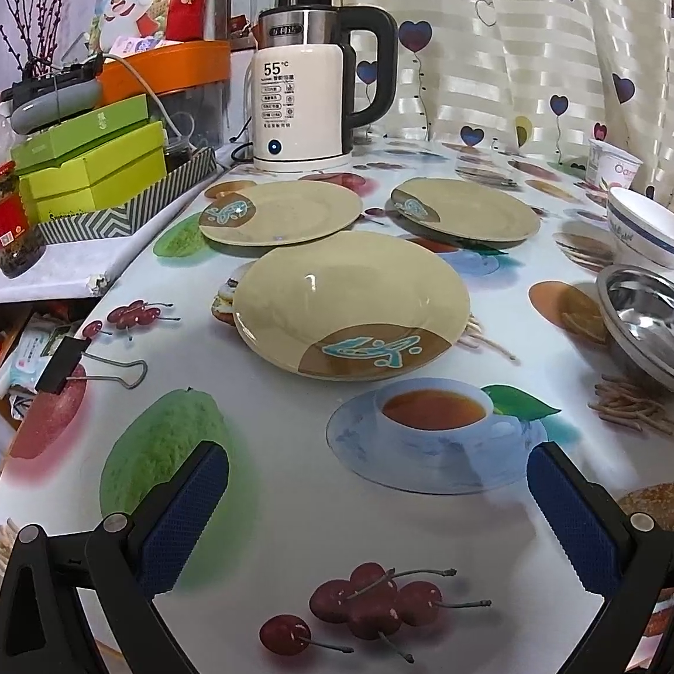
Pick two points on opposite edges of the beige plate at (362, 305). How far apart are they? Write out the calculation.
Actual size ≈ 14.7 cm
Edge pixels: (234, 310), (469, 301)
Size in the image = √((469 - 234)² + (310 - 301)²) = 235 px
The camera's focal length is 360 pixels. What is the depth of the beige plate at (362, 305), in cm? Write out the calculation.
Depth = focal length · actual size / size in the image = 360 · 14.7 / 235 = 22.5 cm
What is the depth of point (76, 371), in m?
0.179
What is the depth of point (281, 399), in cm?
17.9
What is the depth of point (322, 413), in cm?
17.4
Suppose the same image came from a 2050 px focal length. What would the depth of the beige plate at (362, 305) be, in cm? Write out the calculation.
Depth = focal length · actual size / size in the image = 2050 · 14.7 / 235 = 128.2 cm
